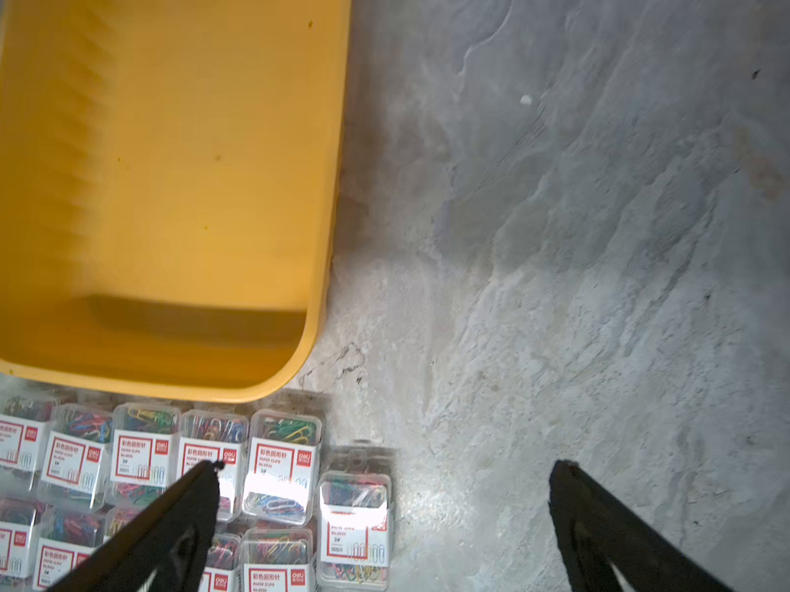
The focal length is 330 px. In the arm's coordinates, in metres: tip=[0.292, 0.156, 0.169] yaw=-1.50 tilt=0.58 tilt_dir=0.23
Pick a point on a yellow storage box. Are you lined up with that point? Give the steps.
Yellow storage box: pixel (148, 253)
Spot straight below the gripper: (402, 387)
Offset right in the picture ~ -0.216 m
Offset up in the picture ~ 0.101 m
Picture right, in the arm's axes = (cos(yaw), sin(yaw)) = (cos(-1.50), sin(-1.50)) = (0.071, -0.997)
Picture up, in the arm's axes = (-sin(yaw), cos(yaw)) = (0.997, 0.071)
Move = offset right * picture right + offset up * picture up = -0.216 * (0.071, -0.997) + 0.101 * (0.997, 0.071) = (0.085, 0.223) m
Goal = tip + move = (0.292, 0.156) + (0.085, 0.223) = (0.377, 0.379) m
Length of the move = sqrt(0.085**2 + 0.223**2) = 0.239 m
Lined up (within 0.02 m)? 0.239 >= 0.02, so no
